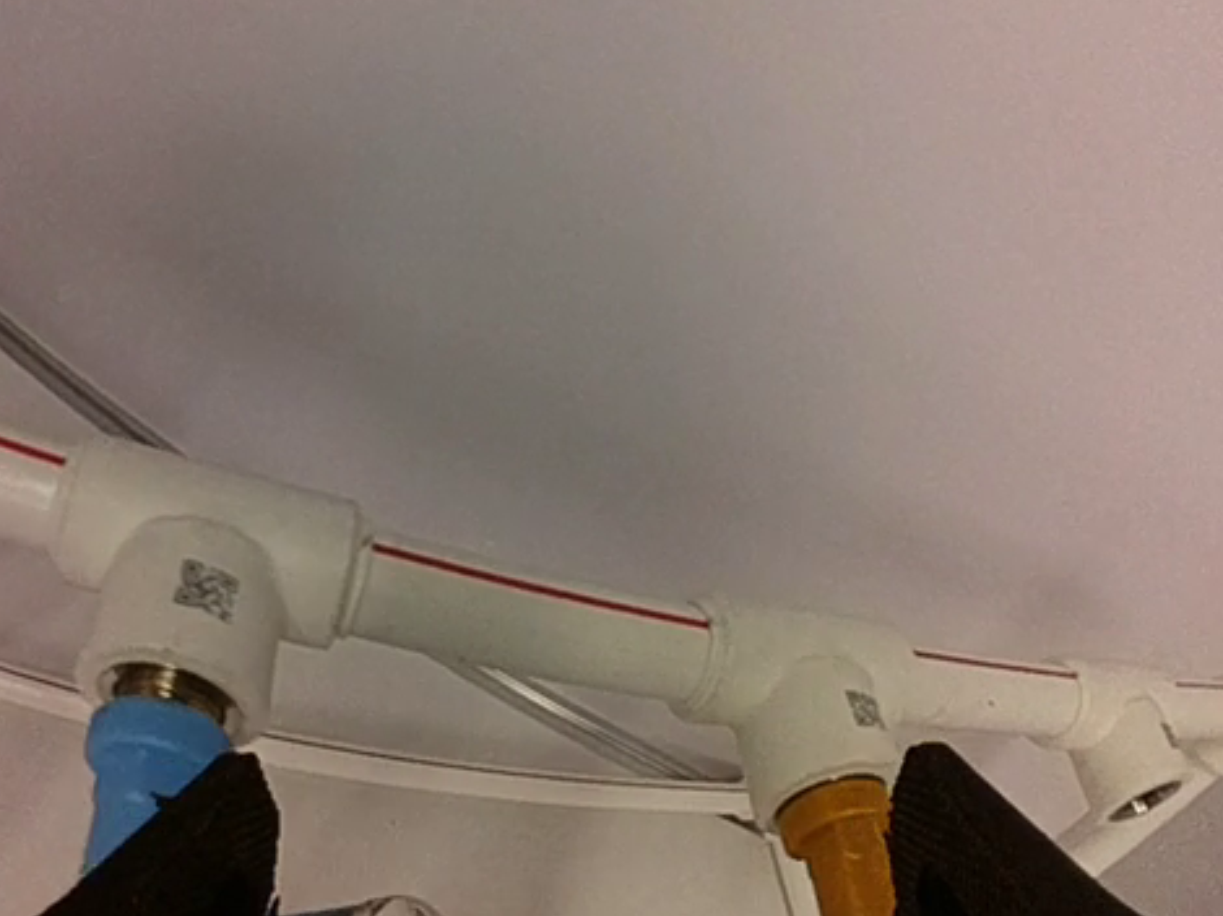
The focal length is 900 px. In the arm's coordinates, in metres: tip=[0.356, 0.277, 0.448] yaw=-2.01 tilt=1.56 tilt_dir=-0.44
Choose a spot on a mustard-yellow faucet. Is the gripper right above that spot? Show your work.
Mustard-yellow faucet: at (839, 839)
Going straight down, the gripper lands: below the picture
Gap right in the picture ~ 0.088 m
Gap up in the picture ~ 0.047 m
Picture right, in the arm's axes = (cos(yaw), sin(yaw)) = (cos(-2.01), sin(-2.01)) = (-0.425, -0.905)
Picture up, in the arm's axes = (-sin(yaw), cos(yaw)) = (0.905, -0.425)
Move = gap right * picture right + gap up * picture up = 0.088 * (-0.425, -0.905) + 0.047 * (0.905, -0.425) = (0.005, -0.100) m
Goal = tip + move = (0.356, 0.277) + (0.005, -0.100) = (0.361, 0.177) m
Length of the move = sqrt(0.005**2 + (-0.100)**2) = 0.100 m
Lined up (within 0.02 m)? 0.100 >= 0.02, so no
